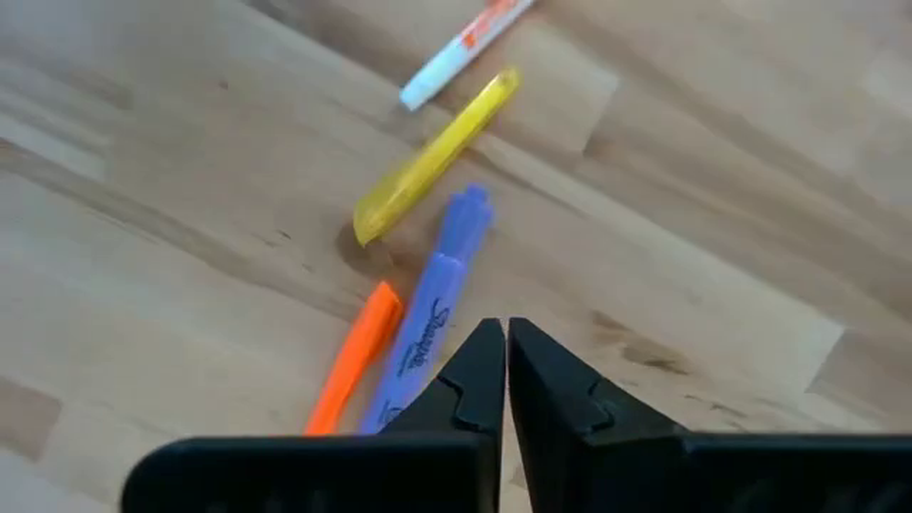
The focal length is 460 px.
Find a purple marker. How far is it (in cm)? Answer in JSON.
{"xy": [432, 305], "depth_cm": 18.6}
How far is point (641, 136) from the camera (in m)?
0.191
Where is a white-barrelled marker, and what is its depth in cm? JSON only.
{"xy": [466, 49], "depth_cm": 17.8}
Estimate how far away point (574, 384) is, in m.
0.072
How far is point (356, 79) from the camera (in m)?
0.181
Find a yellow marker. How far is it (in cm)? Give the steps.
Position in the image: (433, 157)
Edge pixels: (355, 235), (518, 72)
Size in the image = √((518 − 355)² + (235 − 72)²) = 231 px
Physical size ≈ 9.2 cm
Distance = focal length × physical size / size in the image = 460 × 9.2 / 231 = 18.3 cm
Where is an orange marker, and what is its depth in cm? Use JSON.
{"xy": [354, 361], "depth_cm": 19.3}
